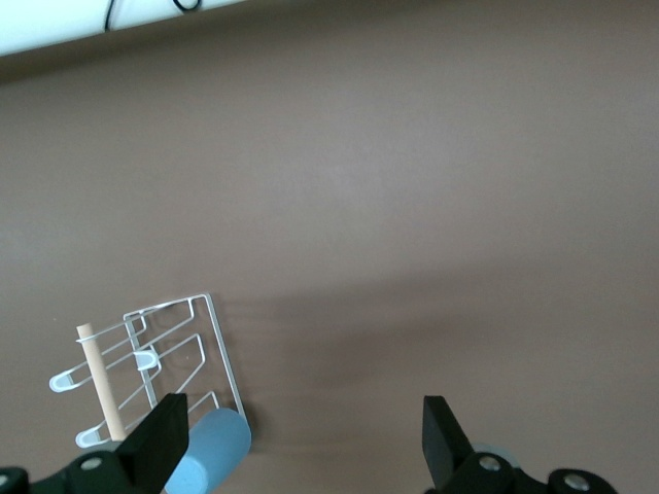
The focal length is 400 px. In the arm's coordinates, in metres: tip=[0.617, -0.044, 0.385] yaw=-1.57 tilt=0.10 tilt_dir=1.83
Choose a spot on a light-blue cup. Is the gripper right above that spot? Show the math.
Light-blue cup: pixel (220, 437)
Where the gripper would land: (354, 263)
Error right in the picture ~ -0.161 m
Error up in the picture ~ -0.200 m
Picture right, in the arm's axes = (cos(yaw), sin(yaw)) = (cos(-1.57), sin(-1.57)) = (0.001, -1.000)
Picture up, in the arm's axes = (-sin(yaw), cos(yaw)) = (1.000, 0.001)
Move = error right * picture right + error up * picture up = -0.161 * (0.001, -1.000) + (-0.200) * (1.000, 0.001) = (-0.200, 0.161) m
Goal = tip + move = (0.617, -0.044) + (-0.200, 0.161) = (0.417, 0.117) m
Distance to move = sqrt((-0.200)**2 + 0.161**2) = 0.257 m
Lined up (within 0.02 m)? 0.257 >= 0.02, so no
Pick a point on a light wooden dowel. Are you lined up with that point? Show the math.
Light wooden dowel: pixel (95, 359)
Where the gripper would land: (354, 263)
Error right in the picture ~ -0.262 m
Error up in the picture ~ -0.073 m
Picture right, in the arm's axes = (cos(yaw), sin(yaw)) = (cos(-1.57), sin(-1.57)) = (0.001, -1.000)
Picture up, in the arm's axes = (-sin(yaw), cos(yaw)) = (1.000, 0.001)
Move = error right * picture right + error up * picture up = -0.262 * (0.001, -1.000) + (-0.073) * (1.000, 0.001) = (-0.073, 0.262) m
Goal = tip + move = (0.617, -0.044) + (-0.073, 0.262) = (0.544, 0.218) m
Distance to move = sqrt((-0.073)**2 + 0.262**2) = 0.272 m
Lined up (within 0.02 m)? 0.272 >= 0.02, so no
